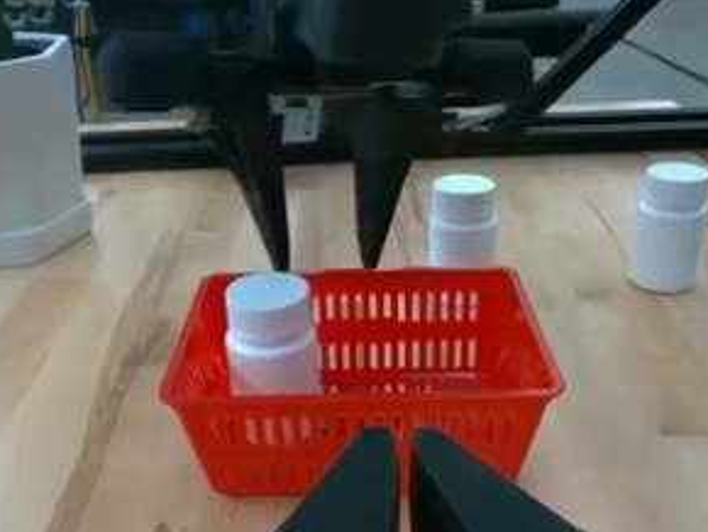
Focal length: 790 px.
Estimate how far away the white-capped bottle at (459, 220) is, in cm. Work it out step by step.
Real span: about 3.8 cm
Edges: (430, 220), (496, 220)
Span in the image = 496 - 430 = 66 px
Distance = focal length * real span / span in the image = 790 * 3.8 / 66 = 45.5 cm
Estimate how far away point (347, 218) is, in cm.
62.1
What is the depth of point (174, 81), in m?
0.307
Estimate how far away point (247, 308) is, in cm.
32.6
